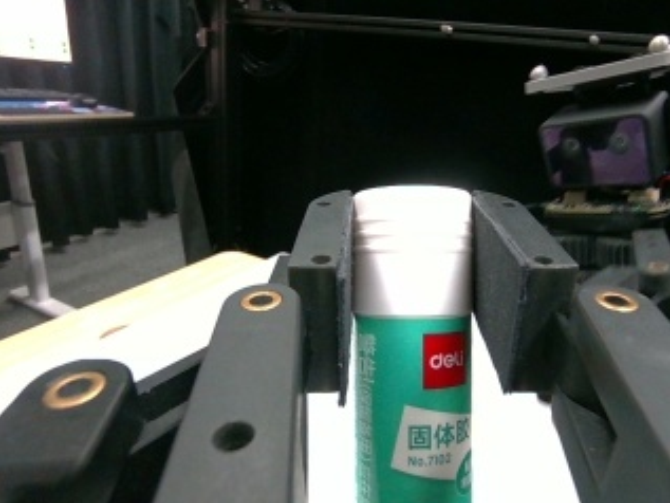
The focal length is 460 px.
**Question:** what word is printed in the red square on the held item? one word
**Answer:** deli

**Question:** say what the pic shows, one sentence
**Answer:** A dark two-jaw gripper is holding a green glue stick with a white cap upright over a white surface.

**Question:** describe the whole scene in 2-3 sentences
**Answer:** A black gripper holds a green and white glue stick between its two jaws, above a white surface with a wooden edge. Behind it are dark curtains, a black frame and a desk with part of a bright screen at the left. Another device with a dark, glossy front is visible at the right.

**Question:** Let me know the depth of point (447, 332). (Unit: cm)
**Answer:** 9.5

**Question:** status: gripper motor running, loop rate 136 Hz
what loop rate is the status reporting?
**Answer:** The loop rate is 136 Hz.

